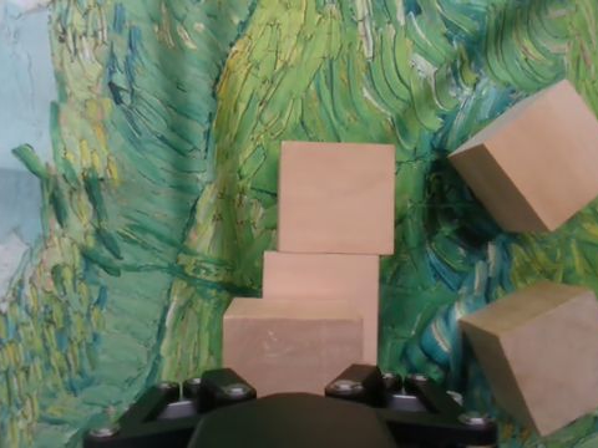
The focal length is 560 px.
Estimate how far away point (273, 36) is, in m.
0.349
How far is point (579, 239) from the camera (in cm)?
35.9
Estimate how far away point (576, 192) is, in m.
0.300
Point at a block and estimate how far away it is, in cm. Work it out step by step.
Location: (547, 352)
Endpoints: (519, 291), (578, 417)
Apparent size = √((578 - 519)² + (417 - 291)²) = 139 px
Actual size ≈ 7.7 cm
Depth = focal length × actual size / apparent size = 560 × 7.7 / 139 = 31.0 cm
